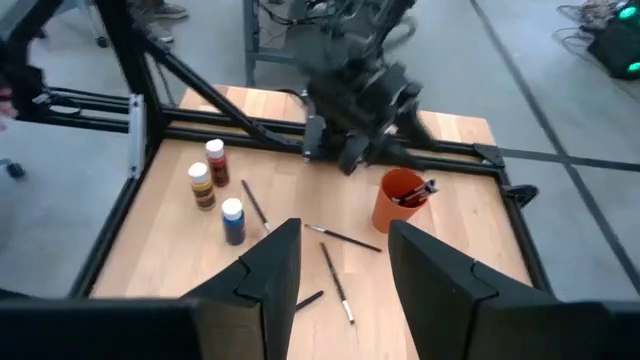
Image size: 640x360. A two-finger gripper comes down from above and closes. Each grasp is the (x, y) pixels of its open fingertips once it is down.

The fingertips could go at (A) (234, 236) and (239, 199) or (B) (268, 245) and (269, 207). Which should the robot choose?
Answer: A

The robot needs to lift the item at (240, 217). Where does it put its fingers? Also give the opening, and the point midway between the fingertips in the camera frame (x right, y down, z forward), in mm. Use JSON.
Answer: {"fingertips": [[215, 221], [251, 214]], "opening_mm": 53, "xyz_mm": [-131, 62, 500]}

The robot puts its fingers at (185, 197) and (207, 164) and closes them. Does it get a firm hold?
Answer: Yes

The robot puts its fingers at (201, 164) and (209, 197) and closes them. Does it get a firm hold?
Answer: Yes

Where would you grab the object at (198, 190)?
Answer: [[185, 186], [217, 178]]

